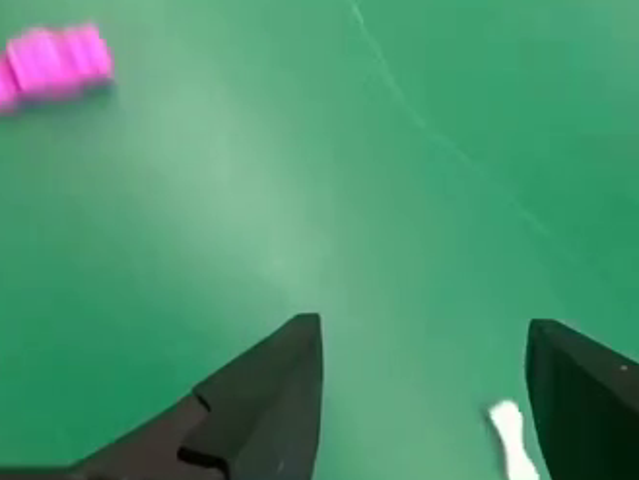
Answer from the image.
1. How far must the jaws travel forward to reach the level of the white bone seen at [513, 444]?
The axial distance from the jaws to the white bone seen at [513, 444] is 7.0 centimeters.
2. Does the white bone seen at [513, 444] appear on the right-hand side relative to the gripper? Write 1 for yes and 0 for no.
1
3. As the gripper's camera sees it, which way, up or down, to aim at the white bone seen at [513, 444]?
Aiming the end effector at the white bone seen at [513, 444] requires, in the camera image, a move down.
